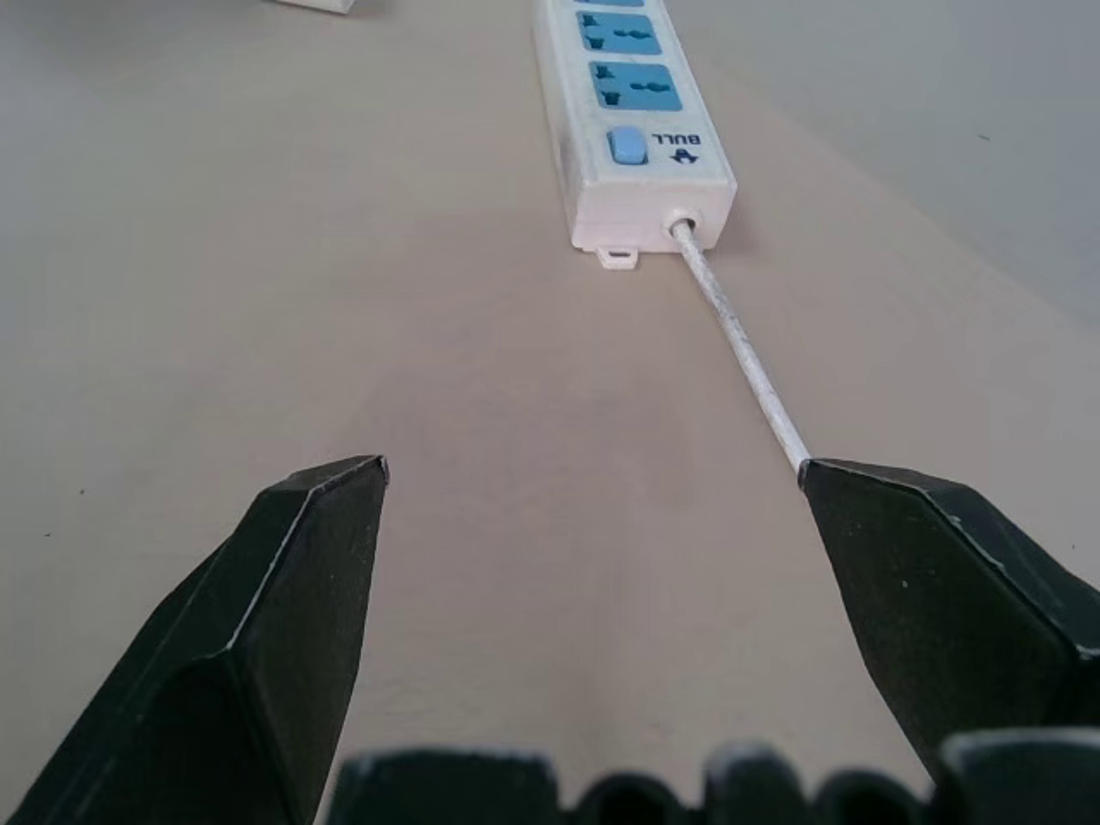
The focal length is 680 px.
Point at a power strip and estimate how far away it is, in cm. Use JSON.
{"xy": [643, 167], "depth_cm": 23.3}
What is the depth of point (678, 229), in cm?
24.2
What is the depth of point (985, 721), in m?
0.066
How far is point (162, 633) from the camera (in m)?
0.060
